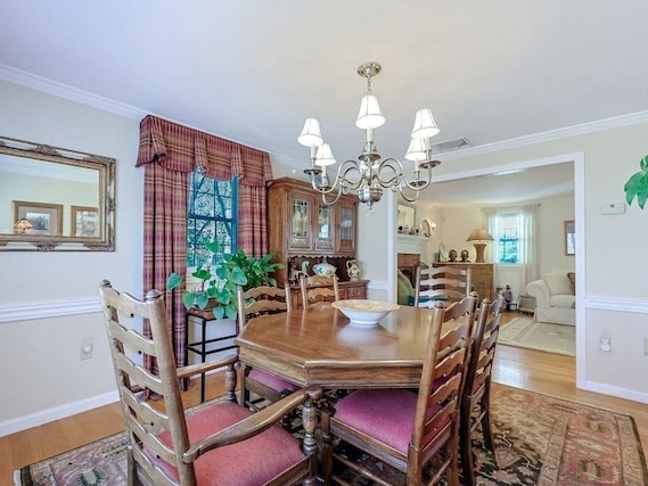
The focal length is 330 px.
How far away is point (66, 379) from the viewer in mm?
2318

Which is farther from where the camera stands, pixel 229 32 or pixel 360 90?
pixel 360 90

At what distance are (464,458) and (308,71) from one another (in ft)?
7.54

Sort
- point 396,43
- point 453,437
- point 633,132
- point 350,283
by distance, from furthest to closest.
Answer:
point 350,283, point 633,132, point 396,43, point 453,437

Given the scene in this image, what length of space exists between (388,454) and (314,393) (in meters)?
0.40

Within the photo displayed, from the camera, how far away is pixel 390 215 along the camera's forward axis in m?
4.31

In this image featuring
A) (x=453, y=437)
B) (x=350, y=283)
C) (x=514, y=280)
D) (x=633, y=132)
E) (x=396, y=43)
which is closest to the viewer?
(x=453, y=437)

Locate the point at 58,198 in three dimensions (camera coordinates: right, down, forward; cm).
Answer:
(-187, -31, 228)

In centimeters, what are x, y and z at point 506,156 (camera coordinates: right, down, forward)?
(183, -87, 344)

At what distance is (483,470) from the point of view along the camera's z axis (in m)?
1.81

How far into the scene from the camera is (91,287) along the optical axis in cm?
246

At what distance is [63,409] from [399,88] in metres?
3.24

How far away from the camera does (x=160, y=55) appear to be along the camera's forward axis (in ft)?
6.23

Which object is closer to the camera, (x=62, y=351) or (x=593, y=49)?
(x=593, y=49)

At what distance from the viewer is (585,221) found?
3030 millimetres

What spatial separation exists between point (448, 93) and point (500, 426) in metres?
2.31

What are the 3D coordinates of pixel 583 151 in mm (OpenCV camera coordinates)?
(2294, -808, 3051)

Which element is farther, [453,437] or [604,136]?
[604,136]

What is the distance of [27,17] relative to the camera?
5.22ft

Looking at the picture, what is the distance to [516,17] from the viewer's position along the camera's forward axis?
1632 millimetres

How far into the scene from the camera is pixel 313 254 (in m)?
3.87

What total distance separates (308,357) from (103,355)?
202 centimetres

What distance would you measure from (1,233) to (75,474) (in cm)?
152
